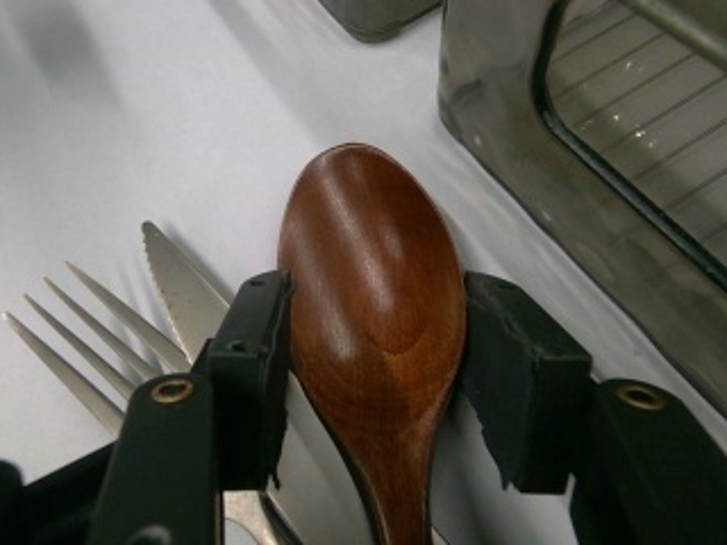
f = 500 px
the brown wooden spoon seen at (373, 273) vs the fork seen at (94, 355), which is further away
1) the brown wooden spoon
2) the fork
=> 2
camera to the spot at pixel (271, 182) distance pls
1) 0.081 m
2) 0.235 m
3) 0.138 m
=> 3
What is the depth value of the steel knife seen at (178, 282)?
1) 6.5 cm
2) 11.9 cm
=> 2
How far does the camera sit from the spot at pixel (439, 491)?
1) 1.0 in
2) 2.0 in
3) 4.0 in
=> 3
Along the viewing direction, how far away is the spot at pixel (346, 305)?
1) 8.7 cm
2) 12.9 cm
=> 1
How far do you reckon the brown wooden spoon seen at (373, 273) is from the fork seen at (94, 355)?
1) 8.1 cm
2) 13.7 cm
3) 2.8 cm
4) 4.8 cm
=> 1
